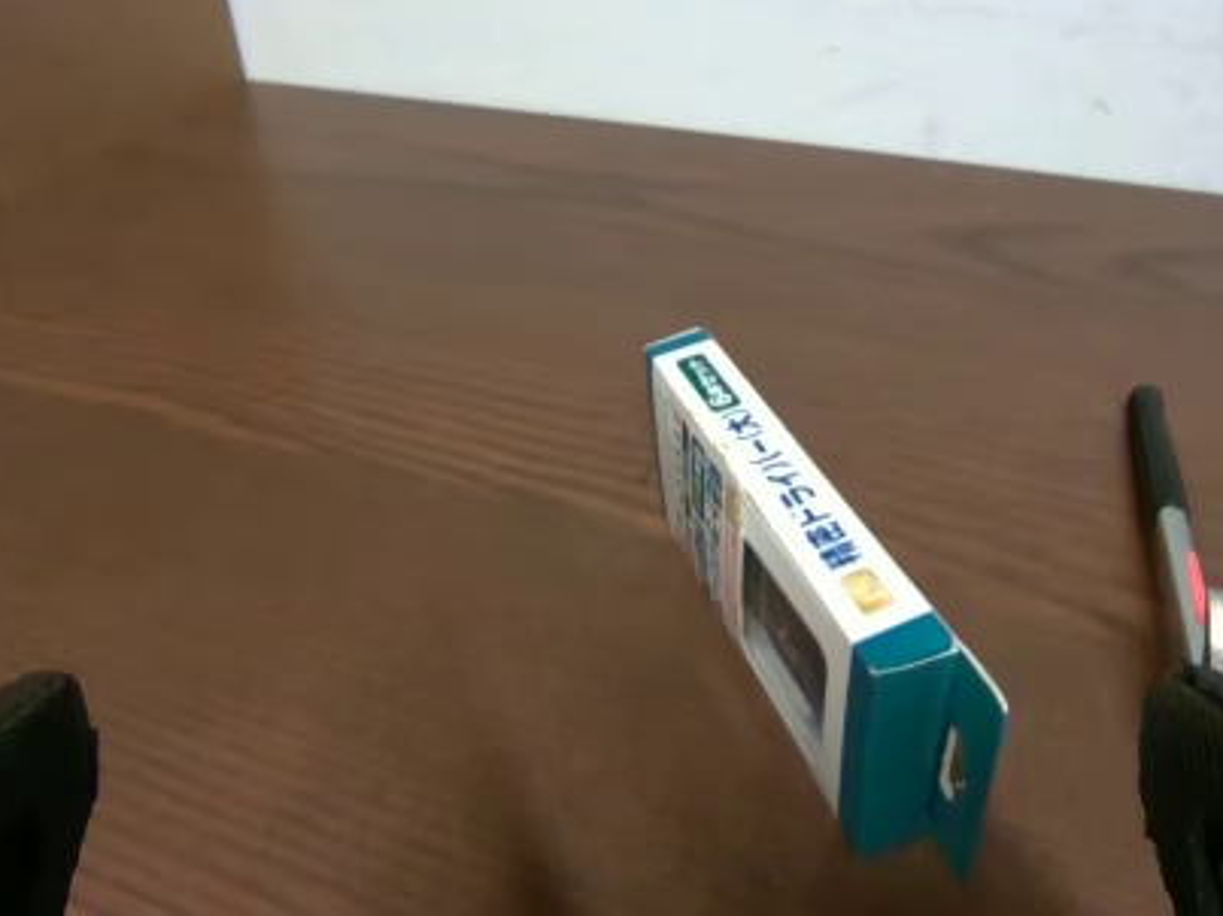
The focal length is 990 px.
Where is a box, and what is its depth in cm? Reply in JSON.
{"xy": [884, 693], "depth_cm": 20.7}
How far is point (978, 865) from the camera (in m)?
0.247
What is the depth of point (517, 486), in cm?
36.5
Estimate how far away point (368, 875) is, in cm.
24.7
